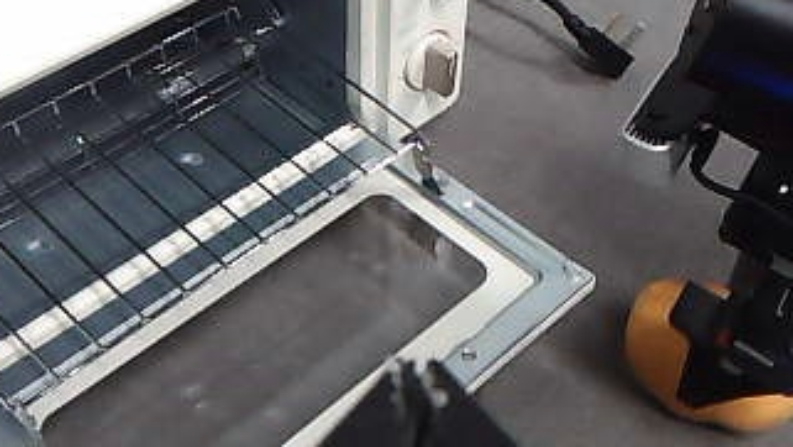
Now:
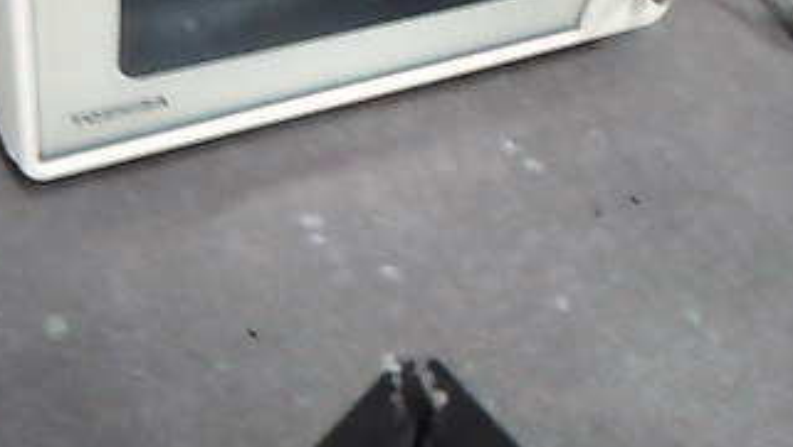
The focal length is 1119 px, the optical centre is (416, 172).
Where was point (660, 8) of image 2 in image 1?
[451, 96]
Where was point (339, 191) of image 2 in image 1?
[211, 355]
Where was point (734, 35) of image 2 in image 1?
[533, 84]
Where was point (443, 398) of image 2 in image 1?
on the gripper
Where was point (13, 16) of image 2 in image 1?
out of view
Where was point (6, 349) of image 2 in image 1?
out of view
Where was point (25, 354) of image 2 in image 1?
out of view
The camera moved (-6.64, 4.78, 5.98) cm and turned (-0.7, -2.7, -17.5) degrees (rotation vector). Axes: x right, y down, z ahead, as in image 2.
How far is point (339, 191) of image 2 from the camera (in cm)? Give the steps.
In image 1: (211, 355)
Lens distortion: small
With the camera's turn undone = (211, 355) rotated by (0.7, 2.7, 17.5) degrees = (222, 278)
Shift in x = 222 − 339 = -117 px
Pixels from centre = 222 − 416 = -194 px
Depth = (focal length × move right − pixels from centre × move ahead) / shift = (1119 × (-6.64) − (-194) × 5.98) / (-117) = (-7430.16 − (-1160.12)) / (-117) = -6270.04 / (-117) = 53.6 cm
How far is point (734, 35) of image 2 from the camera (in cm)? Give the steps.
In image 1: (533, 84)
Lens distortion: small
With the camera's turn undone = (533, 84) rotated by (0.7, 2.7, 17.5) degrees = (609, 117)
Shift in x = 609 − 734 = -125 px
Pixels from centre = 609 − 416 = 193 px
Depth = (focal length × move right − pixels from centre × move ahead) / shift = (1119 × (-6.64) − 193 × 5.98) / (-125) = (-7430.16 − 1154.14) / (-125) = -8584.3 / (-125) = 68.7 cm
